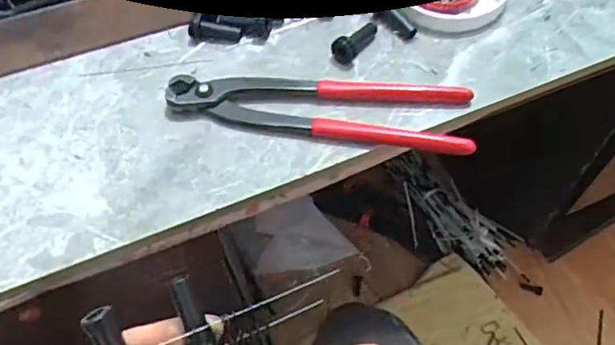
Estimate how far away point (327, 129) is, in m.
0.357
